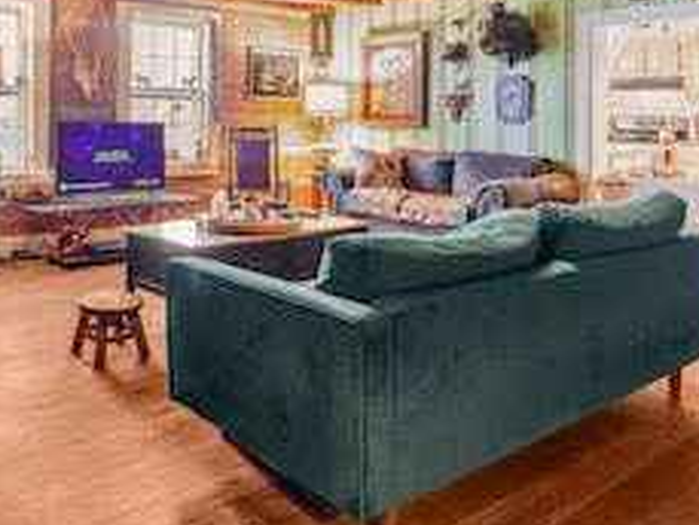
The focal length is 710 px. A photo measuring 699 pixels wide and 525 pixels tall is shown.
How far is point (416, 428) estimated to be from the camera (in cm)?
216

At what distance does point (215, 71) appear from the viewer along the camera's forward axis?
259 inches

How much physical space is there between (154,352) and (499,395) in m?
1.79

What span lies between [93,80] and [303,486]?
4365mm

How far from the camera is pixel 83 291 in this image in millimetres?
4475

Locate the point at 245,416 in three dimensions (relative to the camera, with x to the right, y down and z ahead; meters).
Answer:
(-0.36, 0.46, 2.38)

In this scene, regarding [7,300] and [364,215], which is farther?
[364,215]

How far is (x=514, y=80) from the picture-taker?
620 centimetres

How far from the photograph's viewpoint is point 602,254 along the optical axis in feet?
9.17

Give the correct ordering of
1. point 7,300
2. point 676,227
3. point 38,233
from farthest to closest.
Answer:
point 38,233, point 7,300, point 676,227

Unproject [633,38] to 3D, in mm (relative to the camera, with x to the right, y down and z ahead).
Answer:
(1997, -1708, 5625)

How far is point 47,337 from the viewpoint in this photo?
11.7 ft

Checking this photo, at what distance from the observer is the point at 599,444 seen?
117 inches

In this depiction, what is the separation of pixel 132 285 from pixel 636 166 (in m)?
3.84

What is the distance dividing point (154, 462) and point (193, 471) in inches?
5.6

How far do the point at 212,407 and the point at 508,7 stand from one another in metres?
4.75

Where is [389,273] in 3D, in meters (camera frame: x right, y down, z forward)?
(0.08, 0.01, 2.09)

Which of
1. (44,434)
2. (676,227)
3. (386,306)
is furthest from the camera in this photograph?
(676,227)

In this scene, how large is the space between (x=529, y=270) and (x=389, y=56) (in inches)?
192

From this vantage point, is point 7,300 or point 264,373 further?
point 7,300

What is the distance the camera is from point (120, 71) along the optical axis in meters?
5.81

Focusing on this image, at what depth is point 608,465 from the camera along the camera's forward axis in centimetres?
281

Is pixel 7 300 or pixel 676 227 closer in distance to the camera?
pixel 676 227
